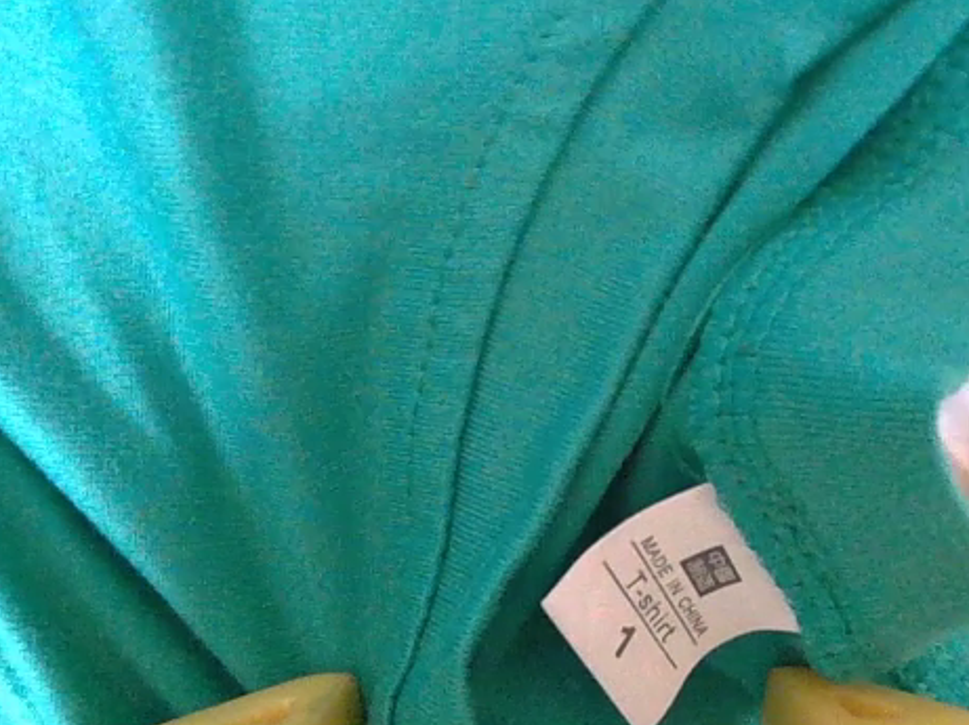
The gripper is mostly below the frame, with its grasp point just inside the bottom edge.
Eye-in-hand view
the collar located at (822, 505) offset above or below gripper aim (wrist camera):
up by 2.9 cm
the collar located at (822, 505) lateral offset from jaws:
right by 2.4 cm
